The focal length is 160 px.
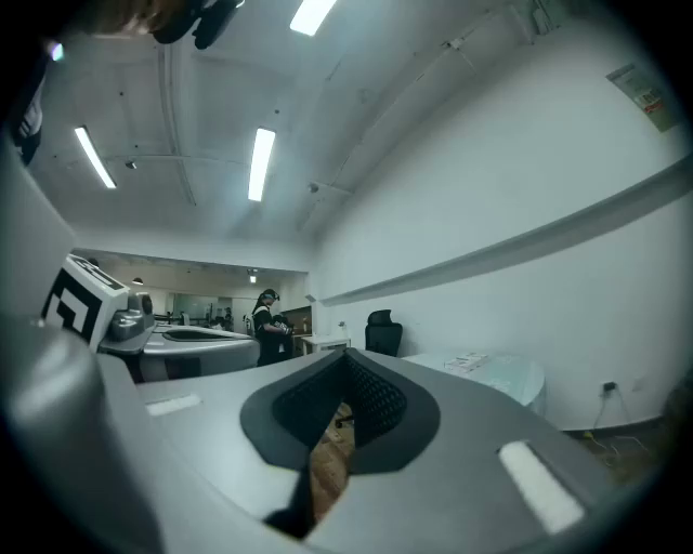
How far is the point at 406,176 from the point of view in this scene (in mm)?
1589

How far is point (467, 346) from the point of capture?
108.6 cm

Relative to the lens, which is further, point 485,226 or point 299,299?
point 299,299

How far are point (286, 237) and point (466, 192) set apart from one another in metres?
3.335

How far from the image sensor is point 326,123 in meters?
1.438

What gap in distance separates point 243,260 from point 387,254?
2751mm

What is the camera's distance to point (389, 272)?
1.738m

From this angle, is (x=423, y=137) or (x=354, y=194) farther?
(x=354, y=194)

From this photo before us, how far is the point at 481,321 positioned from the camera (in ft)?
3.369

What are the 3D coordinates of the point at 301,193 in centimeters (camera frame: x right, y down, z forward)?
(-77.8, -135.3, 256.7)

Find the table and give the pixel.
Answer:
(497, 380)

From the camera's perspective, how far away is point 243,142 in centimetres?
147.5

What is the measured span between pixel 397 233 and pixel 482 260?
859 millimetres

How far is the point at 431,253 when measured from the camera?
131.7 cm

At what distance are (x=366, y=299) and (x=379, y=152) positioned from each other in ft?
6.566

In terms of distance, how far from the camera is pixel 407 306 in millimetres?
1674

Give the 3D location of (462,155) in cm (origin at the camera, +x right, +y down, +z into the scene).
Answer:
(97.6, -99.4, 103.3)

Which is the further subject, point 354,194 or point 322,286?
point 322,286
